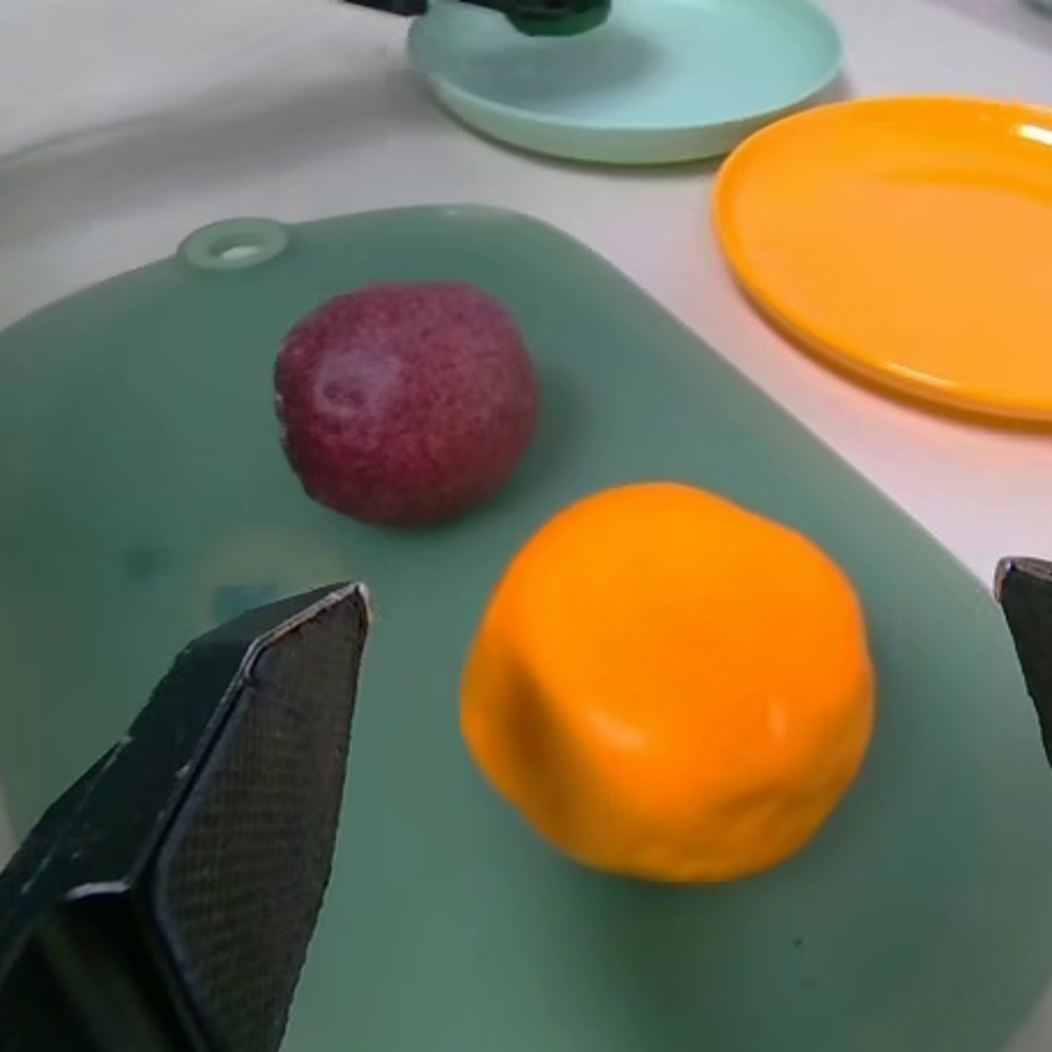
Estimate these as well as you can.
the depth at the smooth orange ball?
Answer:
13.9cm
Test: the smooth orange ball width greater than 8.8cm? Return a boolean.
Answer:
false
